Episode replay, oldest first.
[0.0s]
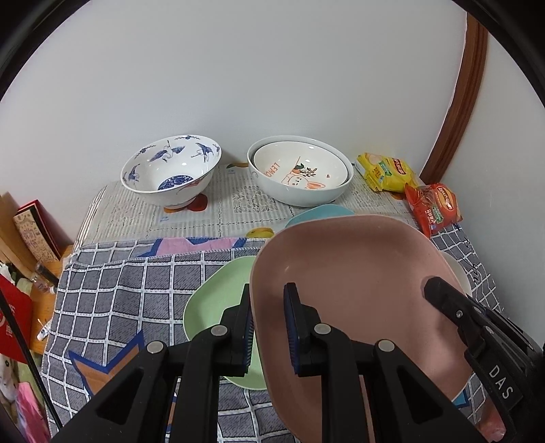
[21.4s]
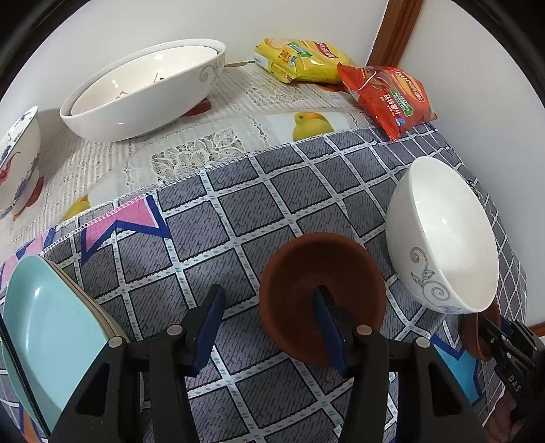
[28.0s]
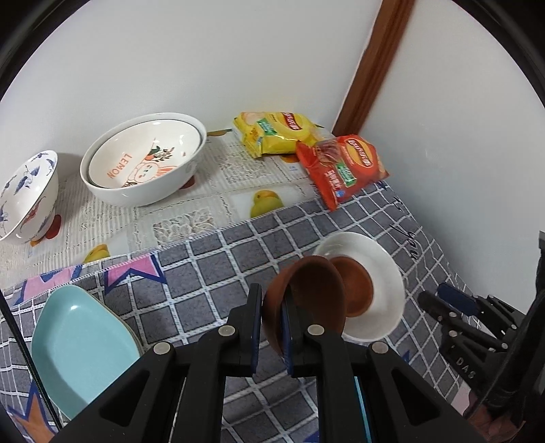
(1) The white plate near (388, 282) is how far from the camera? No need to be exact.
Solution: 22 cm
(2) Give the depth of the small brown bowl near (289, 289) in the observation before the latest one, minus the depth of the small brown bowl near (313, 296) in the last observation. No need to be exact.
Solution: -3 cm
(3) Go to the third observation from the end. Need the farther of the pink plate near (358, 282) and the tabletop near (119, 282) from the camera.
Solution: The tabletop
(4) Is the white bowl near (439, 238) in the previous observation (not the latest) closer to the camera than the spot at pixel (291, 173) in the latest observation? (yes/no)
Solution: Yes
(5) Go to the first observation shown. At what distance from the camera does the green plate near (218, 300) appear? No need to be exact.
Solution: 25 cm
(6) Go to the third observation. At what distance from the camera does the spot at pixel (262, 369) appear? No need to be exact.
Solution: 18 cm
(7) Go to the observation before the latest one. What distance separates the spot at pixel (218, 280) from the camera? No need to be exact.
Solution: 13 cm
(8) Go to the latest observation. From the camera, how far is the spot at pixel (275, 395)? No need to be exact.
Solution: 16 cm
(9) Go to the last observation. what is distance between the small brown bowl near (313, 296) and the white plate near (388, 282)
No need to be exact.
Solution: 13 cm
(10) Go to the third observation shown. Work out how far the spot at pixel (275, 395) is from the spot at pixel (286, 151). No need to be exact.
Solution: 38 cm
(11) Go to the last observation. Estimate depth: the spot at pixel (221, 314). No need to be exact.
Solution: 21 cm
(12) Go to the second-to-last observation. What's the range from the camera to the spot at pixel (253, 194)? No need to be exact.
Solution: 15 cm
